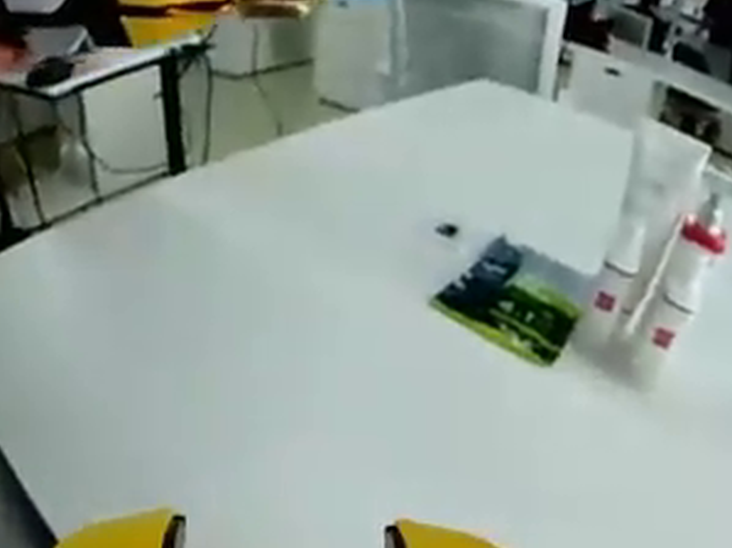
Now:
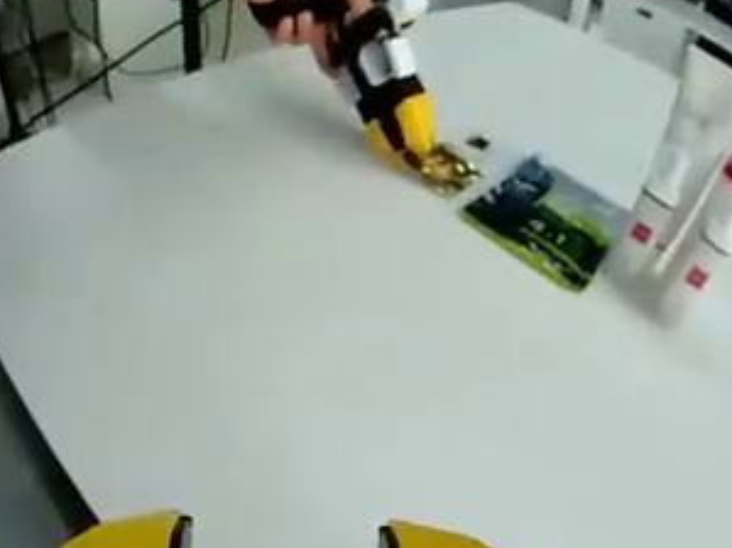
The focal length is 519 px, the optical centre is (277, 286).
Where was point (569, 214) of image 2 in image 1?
[537, 290]
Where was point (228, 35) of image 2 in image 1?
[209, 131]
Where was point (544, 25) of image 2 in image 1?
[512, 100]
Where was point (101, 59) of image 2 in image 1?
[88, 157]
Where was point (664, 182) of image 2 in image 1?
[624, 252]
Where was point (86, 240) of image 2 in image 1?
[81, 344]
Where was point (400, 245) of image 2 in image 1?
[375, 337]
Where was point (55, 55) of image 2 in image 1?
[42, 151]
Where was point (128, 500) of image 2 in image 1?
out of view
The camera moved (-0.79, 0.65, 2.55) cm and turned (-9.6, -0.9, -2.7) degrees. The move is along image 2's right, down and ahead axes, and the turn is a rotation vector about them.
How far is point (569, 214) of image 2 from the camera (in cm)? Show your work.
Match in image 1: (537, 290)
Lens distortion: too large to triangulate
Estimated depth ≈ 38.8 cm
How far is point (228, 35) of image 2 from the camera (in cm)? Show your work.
Match in image 1: (209, 131)
Lens distortion: too large to triangulate
Estimated depth ≈ 263.5 cm
